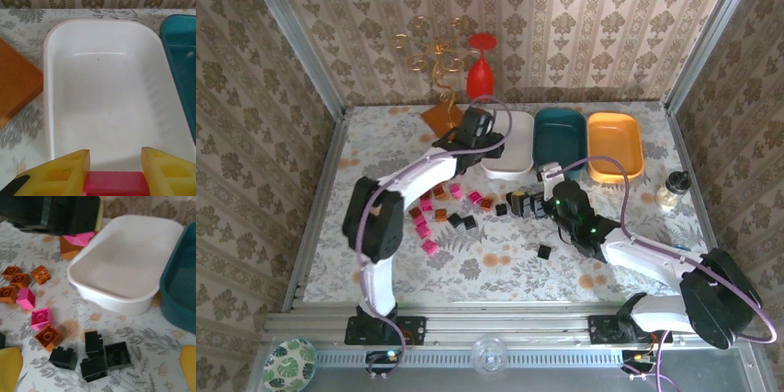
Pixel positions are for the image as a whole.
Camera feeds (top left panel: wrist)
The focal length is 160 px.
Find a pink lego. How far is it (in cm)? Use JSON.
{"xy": [116, 184], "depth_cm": 7.3}
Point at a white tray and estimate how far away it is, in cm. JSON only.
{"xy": [103, 102], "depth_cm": 24.6}
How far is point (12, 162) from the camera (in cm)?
19.5
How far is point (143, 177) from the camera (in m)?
0.08
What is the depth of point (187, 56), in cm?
31.6
